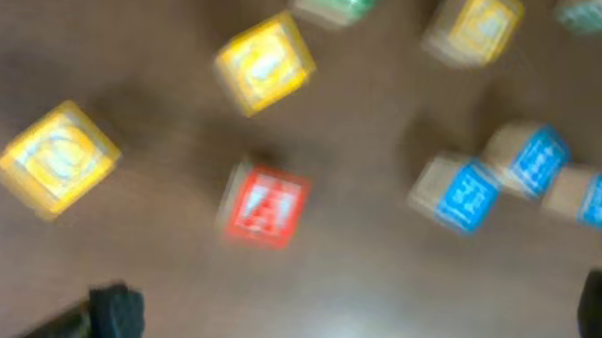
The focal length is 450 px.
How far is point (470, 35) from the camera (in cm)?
24.1
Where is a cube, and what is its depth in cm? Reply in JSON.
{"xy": [466, 36], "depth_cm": 24.0}
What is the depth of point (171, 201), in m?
0.227
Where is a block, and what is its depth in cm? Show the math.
Location: (60, 158)
Edge pixels: (26, 131), (85, 193)
Size in the image = sqrt((85 - 26)^2 + (193 - 131)^2) = 86 px
Real size: about 3.3 cm
Distance from the camera = focal length * real size / size in the image = 450 * 3.3 / 86 = 17.3 cm
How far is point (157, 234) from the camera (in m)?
0.226
